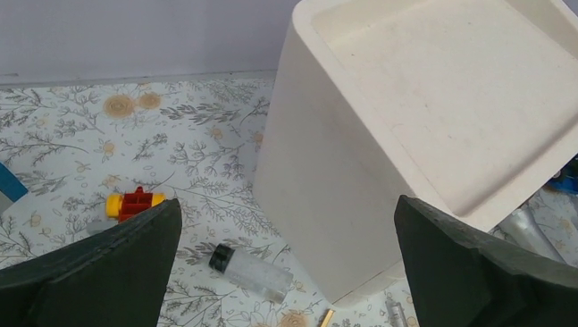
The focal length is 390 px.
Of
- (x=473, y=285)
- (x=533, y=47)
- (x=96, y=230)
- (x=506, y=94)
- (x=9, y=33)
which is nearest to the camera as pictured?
(x=473, y=285)

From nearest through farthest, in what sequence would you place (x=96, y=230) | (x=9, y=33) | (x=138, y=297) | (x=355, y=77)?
(x=138, y=297), (x=355, y=77), (x=96, y=230), (x=9, y=33)

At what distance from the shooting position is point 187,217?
465 mm

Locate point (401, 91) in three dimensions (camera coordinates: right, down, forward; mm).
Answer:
(87, -55, 294)

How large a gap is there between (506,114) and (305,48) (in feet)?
0.566

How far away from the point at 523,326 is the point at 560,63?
365 mm

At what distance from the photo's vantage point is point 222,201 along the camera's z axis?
1.582 feet

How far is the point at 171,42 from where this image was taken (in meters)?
0.524

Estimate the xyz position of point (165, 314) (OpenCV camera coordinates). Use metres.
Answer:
(-0.131, 0.161, 0.409)

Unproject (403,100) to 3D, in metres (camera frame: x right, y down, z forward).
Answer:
(0.087, -0.048, 0.289)

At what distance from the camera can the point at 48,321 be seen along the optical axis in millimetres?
69

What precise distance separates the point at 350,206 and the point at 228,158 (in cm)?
25.1

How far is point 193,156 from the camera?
1.658 feet

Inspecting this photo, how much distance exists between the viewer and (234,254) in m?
0.420

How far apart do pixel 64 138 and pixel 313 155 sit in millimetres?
352

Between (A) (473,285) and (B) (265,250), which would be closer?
(A) (473,285)

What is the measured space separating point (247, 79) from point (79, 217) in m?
0.296

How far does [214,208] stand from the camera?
1.563 feet

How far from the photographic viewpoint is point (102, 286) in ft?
0.291

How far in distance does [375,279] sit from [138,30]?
41.6 cm

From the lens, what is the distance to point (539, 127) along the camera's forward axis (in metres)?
0.301

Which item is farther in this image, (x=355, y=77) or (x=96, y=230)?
(x=96, y=230)

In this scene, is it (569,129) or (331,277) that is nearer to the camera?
(569,129)
